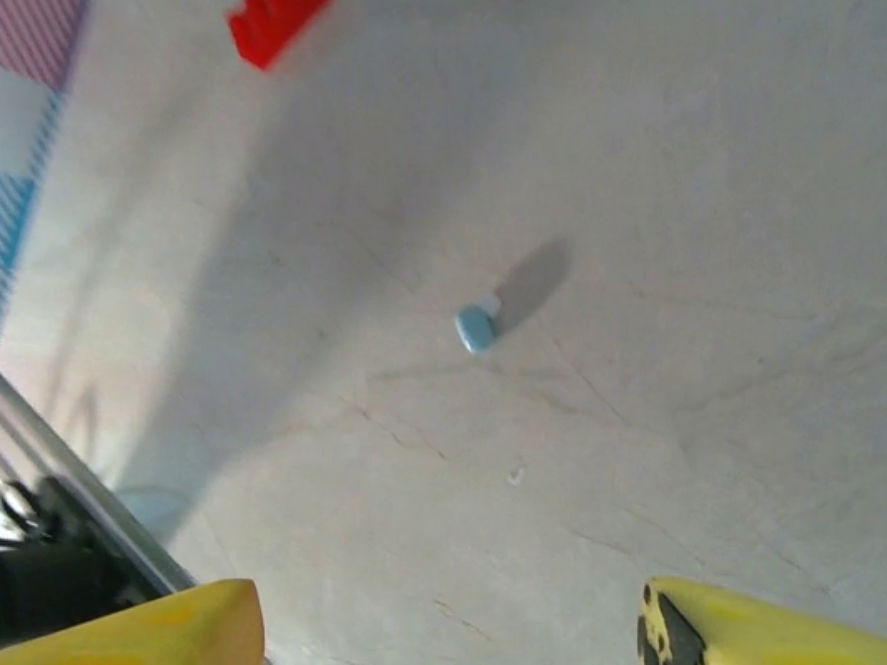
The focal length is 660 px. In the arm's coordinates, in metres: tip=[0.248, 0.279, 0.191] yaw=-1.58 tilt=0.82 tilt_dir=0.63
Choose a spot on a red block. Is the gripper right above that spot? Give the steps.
Red block: at (280, 10)
Where the gripper would land: (707, 528)
Error right in the picture ≈ -0.204 m
Error up in the picture ≈ 0.285 m
Picture right, in the arm's axes = (cos(yaw), sin(yaw)) = (cos(-1.58), sin(-1.58)) = (-0.009, -1.000)
Picture up, in the arm's axes = (-sin(yaw), cos(yaw)) = (1.000, -0.009)
Move = error right × picture right + error up × picture up = -0.204 × (-0.009, -1.000) + 0.285 × (1.000, -0.009) = (0.287, 0.201) m
New position = tip + move = (0.248, 0.279) + (0.287, 0.201) = (0.535, 0.480) m
Length of the move = √(0.287² + 0.201²) = 0.350 m
Lined up (within 0.02 m)? 0.350 ≥ 0.02, so no
